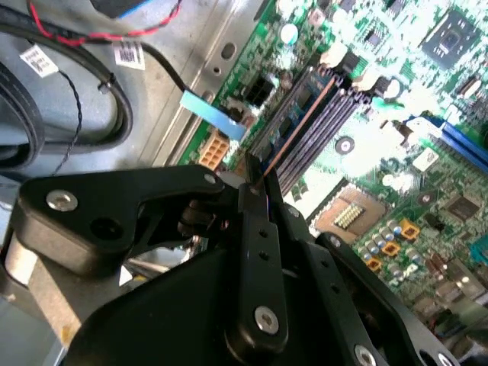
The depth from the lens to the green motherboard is 20.8cm.
